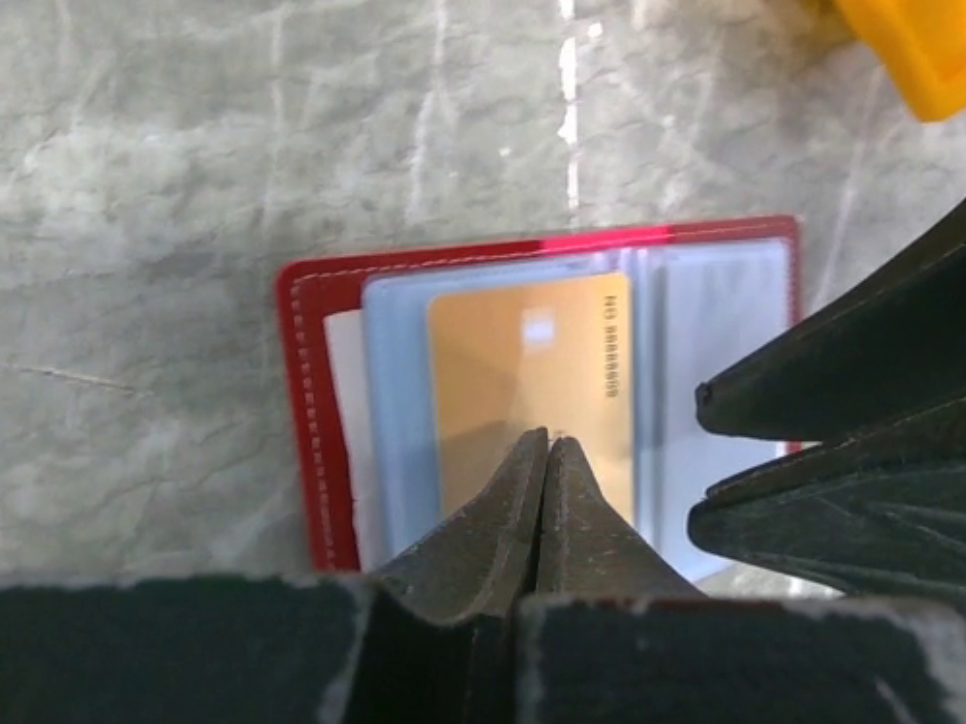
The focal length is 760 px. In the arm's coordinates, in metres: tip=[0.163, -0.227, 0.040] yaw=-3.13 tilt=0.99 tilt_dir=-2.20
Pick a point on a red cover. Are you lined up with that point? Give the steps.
Red cover: pixel (316, 289)
Where the gripper would land if lowered vertically: (490, 433)
Error right in the picture ≈ -0.035 m
Error up in the picture ≈ 0.031 m
Picture right, in the arm's axes = (cos(yaw), sin(yaw)) = (cos(-3.13), sin(-3.13)) = (-1.000, -0.012)
Picture up, in the arm's axes = (-sin(yaw), cos(yaw)) = (0.012, -1.000)
Move = error right · picture right + error up · picture up = -0.035 · (-1.000, -0.012) + 0.031 · (0.012, -1.000) = (0.035, -0.031) m
Goal = tip + move = (0.163, -0.227) + (0.035, -0.031) = (0.198, -0.258) m
Distance to move = √(0.035² + (-0.031)²) = 0.047 m
Lined up (within 0.02 m)? 0.047 ≥ 0.02, so no
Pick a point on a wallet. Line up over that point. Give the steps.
Wallet: pixel (432, 353)
Where the gripper would land if lowered vertically: (490, 433)
Error right in the picture ≈ -0.014 m
Error up in the picture ≈ 0.018 m
Picture right, in the arm's axes = (cos(yaw), sin(yaw)) = (cos(-3.13), sin(-3.13)) = (-1.000, -0.012)
Picture up, in the arm's axes = (-sin(yaw), cos(yaw)) = (0.012, -1.000)
Move = error right · picture right + error up · picture up = -0.014 · (-1.000, -0.012) + 0.018 · (0.012, -1.000) = (0.014, -0.018) m
Goal = tip + move = (0.163, -0.227) + (0.014, -0.018) = (0.177, -0.245) m
Distance to move = √(0.014² + (-0.018)²) = 0.023 m
Lined up before moving (within 0.02 m)? 0.023 ≥ 0.02, so no
